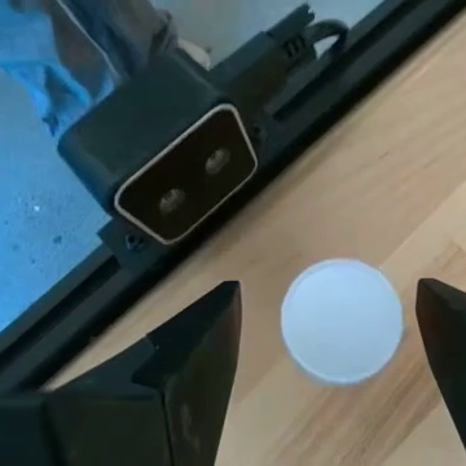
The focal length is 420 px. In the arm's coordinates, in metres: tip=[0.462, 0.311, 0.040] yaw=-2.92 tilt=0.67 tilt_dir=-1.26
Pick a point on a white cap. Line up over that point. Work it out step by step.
White cap: pixel (341, 306)
Where the gripper would land: (336, 304)
Gap right in the image ≈ 0.001 m
Gap up in the image ≈ -0.002 m
Image right, in the arm's axes = (cos(yaw), sin(yaw)) = (cos(-2.92), sin(-2.92)) = (-0.976, -0.220)
Image up, in the arm's axes = (-sin(yaw), cos(yaw)) = (0.220, -0.976)
Move = gap right * image right + gap up * image up = 0.001 * (-0.976, -0.220) + (-0.002) * (0.220, -0.976) = (-0.001, 0.002) m
Goal = tip + move = (0.462, 0.311) + (-0.001, 0.002) = (0.461, 0.313) m
Length of the move = sqrt((-0.001)^2 + 0.002^2) = 0.002 m
Already lined up (within 0.02 m)? 0.002 < 0.02, so yes
